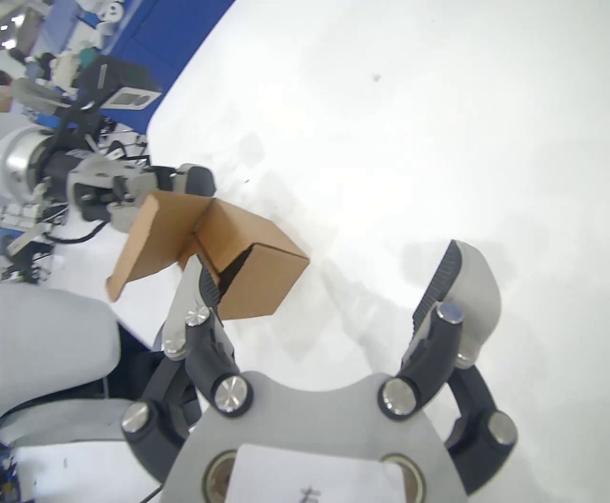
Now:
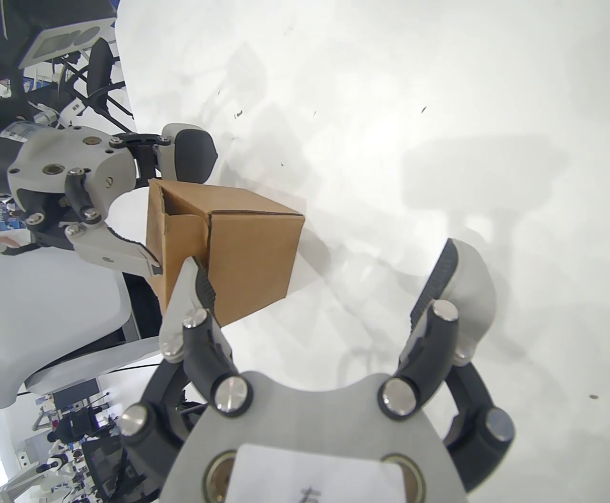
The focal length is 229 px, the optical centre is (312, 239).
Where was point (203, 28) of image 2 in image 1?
[222, 129]
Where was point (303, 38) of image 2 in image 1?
[290, 134]
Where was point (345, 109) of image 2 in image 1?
[316, 169]
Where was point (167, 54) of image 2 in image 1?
[191, 144]
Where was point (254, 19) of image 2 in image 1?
[258, 124]
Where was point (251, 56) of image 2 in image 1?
[256, 144]
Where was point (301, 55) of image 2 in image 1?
[289, 143]
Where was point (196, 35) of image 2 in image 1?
[216, 133]
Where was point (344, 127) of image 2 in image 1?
[317, 178]
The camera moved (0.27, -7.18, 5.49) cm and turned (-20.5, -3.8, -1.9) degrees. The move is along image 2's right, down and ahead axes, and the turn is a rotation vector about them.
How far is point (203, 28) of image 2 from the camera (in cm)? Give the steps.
Match in image 1: (222, 129)
Lens distortion: too large to triangulate
Depth by eye ≈ 23.2 cm
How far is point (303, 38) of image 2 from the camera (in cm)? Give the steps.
Match in image 1: (290, 134)
Lens distortion: too large to triangulate
Depth by eye ≈ 16.3 cm
